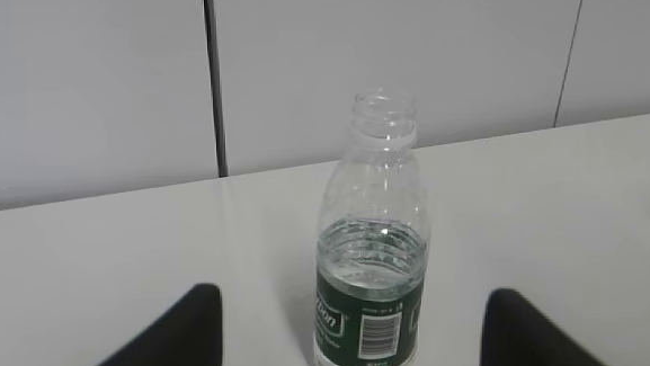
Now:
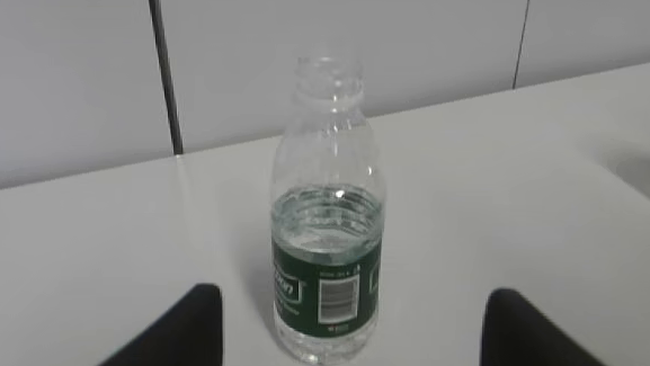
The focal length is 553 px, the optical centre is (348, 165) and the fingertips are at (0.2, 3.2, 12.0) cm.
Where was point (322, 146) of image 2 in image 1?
[373, 183]
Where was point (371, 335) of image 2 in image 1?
out of view
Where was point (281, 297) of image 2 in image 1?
[322, 329]
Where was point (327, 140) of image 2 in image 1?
[377, 176]
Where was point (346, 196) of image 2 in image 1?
[391, 232]
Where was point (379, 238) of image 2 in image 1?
[421, 277]
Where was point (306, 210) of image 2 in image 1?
[349, 242]
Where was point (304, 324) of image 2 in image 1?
[344, 359]
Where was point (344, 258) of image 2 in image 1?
[387, 294]
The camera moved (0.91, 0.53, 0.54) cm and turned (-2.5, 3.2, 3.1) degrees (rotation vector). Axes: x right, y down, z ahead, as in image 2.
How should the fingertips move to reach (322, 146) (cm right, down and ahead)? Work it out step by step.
Same point in image 1: (373, 183)
Lens distortion: small
Corrected for the turn = (373, 183) rotated by (2.5, -3.2, -3.1) degrees = (342, 158)
Parallax in x = 342 - 322 = 20 px
Pixels from centre = 342 - 348 = -6 px
Depth = (focal length * move right - pixels from centre * move ahead) / parallax = (553 * 0.91 - (-6) * 0.54) / 20 = (503.23 - (-3.24)) / 20 = 506.47 / 20 = 25.3 cm
Right of the camera = (x - centre x) * depth / focal length = (322 - 348) * 25.3 / 553 = -1.2 cm
Down from the camera = (y - centre y) * depth / focal length = (146 - 165) * 25.3 / 553 = -0.9 cm
From the fingertips = (right, down, depth) - fingertips = (-1.2, -0.9, 25.3) - (0.2, 3.2, 12.0) = (-1.4, -4.1, 13.3) cm
If I closed now, would that point be between the fingertips? no
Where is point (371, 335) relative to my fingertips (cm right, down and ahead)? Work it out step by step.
Same point in image 1: out of view, so can't triangulate
Depth ~ 31.8 cm
Right of the camera = (x - centre x) * depth / focal length = (371 - 348) * 31.8 / 553 = 1.3 cm
Down from the camera = (y - centre y) * depth / focal length = (335 - 165) * 31.8 / 553 = 9.8 cm
From the fingertips = (right, down, depth) - fingertips = (1.3, 9.8, 31.8) - (0.2, 3.2, 12.0) = (1.1, 6.6, 19.8) cm
If I closed now, would that point be between the fingertips? no
